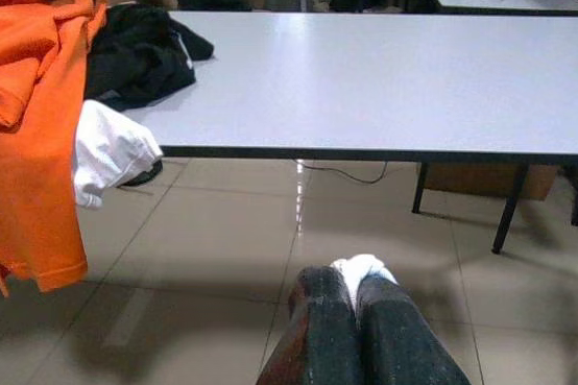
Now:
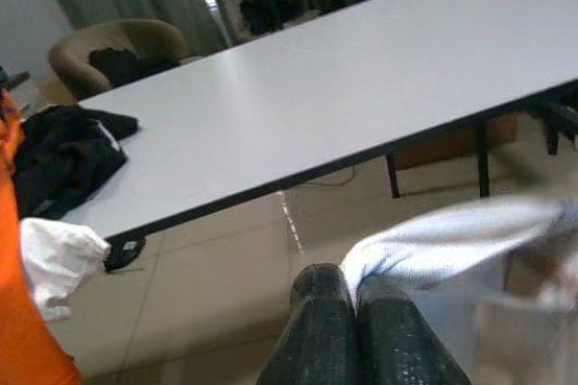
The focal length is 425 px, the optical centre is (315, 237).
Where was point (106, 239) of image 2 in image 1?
[161, 147]
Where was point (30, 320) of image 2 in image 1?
[63, 198]
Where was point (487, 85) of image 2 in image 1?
[566, 132]
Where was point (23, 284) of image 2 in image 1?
[68, 161]
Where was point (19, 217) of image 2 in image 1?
[84, 96]
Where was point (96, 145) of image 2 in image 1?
[172, 56]
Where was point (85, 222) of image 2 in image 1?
[143, 124]
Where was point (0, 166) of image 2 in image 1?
[81, 40]
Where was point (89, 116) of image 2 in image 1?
[172, 26]
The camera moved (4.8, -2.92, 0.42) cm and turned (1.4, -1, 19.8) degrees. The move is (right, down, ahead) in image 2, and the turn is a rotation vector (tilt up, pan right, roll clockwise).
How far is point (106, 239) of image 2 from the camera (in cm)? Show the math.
In image 1: (161, 147)
Lens distortion: small
With the camera's turn undone = (161, 147) rotated by (-1.4, 1, -19.8) degrees = (150, 214)
Shift in x = 150 - 106 = 44 px
Pixels from centre = 150 - 315 = -165 px
Depth = (focal length · move right - pixels from centre · move ahead) / shift = (425 · 4.8 - (-165) · 0.42) / 44 = (2040 - (-69.3)) / 44 = 2109.3 / 44 = 47.9 cm
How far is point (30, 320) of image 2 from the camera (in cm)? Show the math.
In image 1: (63, 198)
Lens distortion: small
With the camera's turn undone = (63, 198) rotated by (-1.4, 1, -19.8) degrees = (76, 294)
Shift in x = 76 - 30 = 46 px
Pixels from centre = 76 - 315 = -239 px
Depth = (focal length · move right - pixels from centre · move ahead) / shift = (425 · 4.8 - (-239) · 0.42) / 46 = (2040 - (-100.38)) / 46 = 2140.38 / 46 = 46.5 cm
